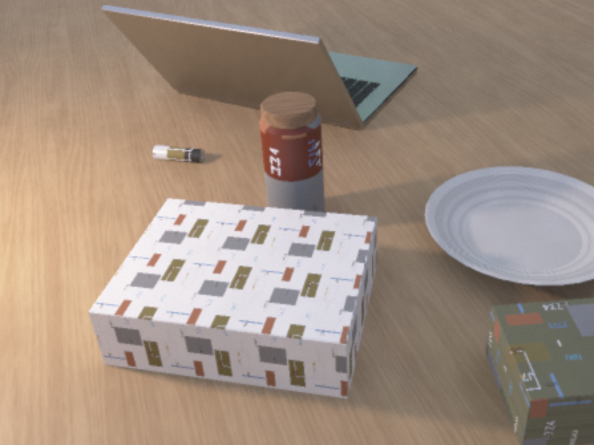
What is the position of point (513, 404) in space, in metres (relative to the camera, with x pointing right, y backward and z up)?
(0.164, -0.518, -0.138)

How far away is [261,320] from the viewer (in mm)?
548

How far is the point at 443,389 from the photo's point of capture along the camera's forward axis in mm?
560

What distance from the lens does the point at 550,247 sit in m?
0.690

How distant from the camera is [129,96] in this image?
3.465 feet

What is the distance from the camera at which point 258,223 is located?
0.655 meters

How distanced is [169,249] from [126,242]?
136 millimetres

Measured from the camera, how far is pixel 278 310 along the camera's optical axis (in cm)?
55.6

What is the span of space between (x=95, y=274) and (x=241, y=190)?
20.1 cm

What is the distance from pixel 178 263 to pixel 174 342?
77 millimetres

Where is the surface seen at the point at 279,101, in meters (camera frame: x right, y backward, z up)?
(-0.018, -0.683, 0.123)

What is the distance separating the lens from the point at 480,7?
130.4 centimetres

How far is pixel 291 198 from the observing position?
0.710 m

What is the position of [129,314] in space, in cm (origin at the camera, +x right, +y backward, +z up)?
(-13.7, -56.4, -7.4)

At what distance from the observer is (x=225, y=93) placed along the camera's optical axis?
0.987m

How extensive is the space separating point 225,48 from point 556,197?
0.436m
